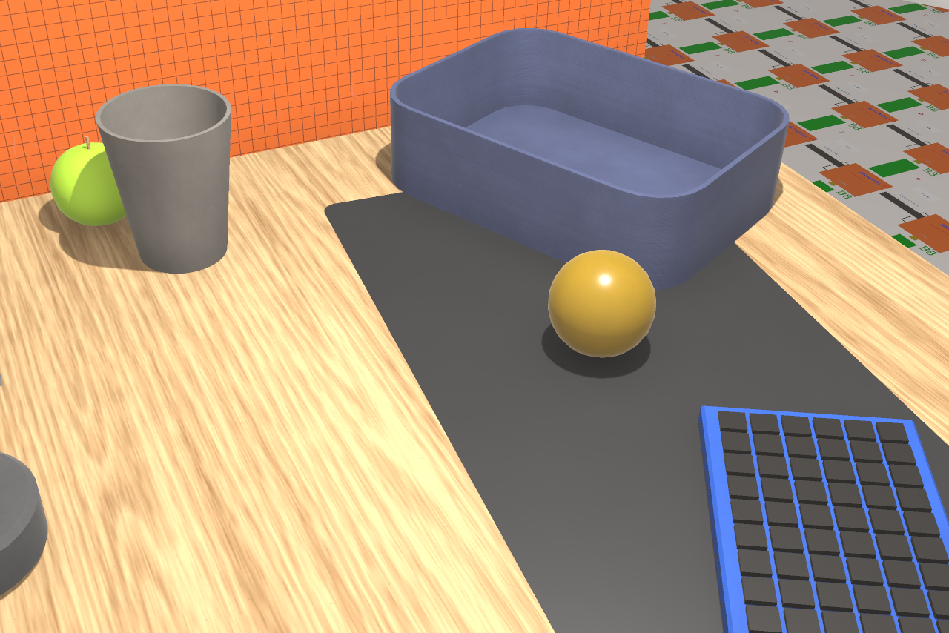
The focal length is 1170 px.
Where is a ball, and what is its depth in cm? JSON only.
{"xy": [601, 303], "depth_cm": 73.5}
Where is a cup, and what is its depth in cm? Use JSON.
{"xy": [171, 172], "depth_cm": 79.3}
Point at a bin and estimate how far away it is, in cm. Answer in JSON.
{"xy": [594, 136], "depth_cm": 104.1}
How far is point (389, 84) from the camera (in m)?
1.07
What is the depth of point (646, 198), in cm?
80.6
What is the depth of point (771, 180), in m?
0.92
